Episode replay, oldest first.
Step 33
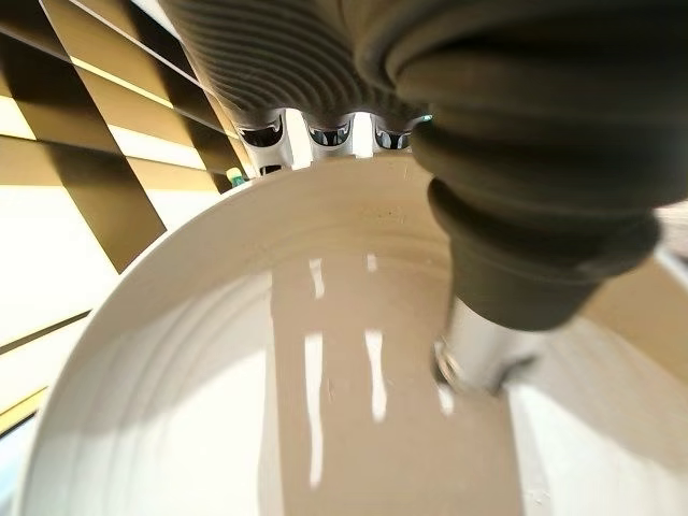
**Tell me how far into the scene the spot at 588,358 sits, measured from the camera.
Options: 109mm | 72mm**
109mm

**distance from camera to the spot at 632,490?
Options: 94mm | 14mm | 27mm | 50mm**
94mm

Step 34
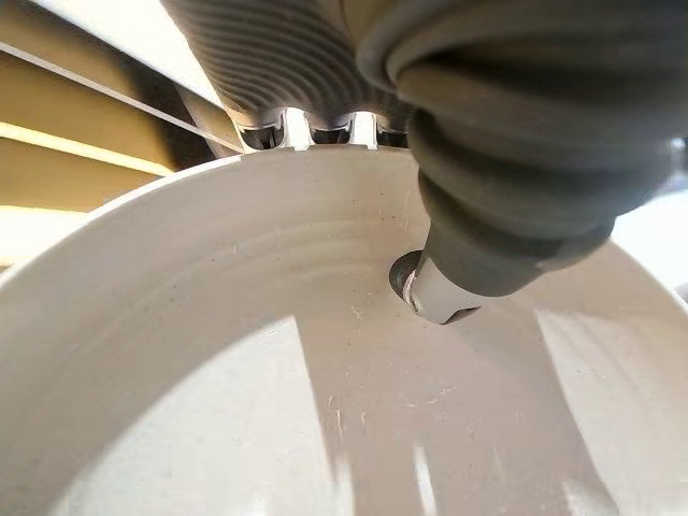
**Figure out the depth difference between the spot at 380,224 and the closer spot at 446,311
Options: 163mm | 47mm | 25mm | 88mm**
25mm

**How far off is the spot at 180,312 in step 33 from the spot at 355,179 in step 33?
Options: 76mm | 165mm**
76mm

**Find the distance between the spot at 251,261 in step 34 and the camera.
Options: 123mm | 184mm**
123mm

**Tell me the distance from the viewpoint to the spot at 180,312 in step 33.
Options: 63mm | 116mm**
116mm

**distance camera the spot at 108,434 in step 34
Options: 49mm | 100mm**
100mm

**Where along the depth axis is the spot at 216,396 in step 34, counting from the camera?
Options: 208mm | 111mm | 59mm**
111mm

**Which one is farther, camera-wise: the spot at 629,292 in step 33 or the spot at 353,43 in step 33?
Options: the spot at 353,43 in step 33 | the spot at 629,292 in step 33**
the spot at 629,292 in step 33

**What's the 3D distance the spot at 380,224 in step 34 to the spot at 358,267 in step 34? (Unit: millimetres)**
18mm

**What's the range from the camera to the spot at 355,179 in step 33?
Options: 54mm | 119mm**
119mm

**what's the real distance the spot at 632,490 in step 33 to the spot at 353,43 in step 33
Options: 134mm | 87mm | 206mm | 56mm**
134mm

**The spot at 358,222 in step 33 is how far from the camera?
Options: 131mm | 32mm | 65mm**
131mm

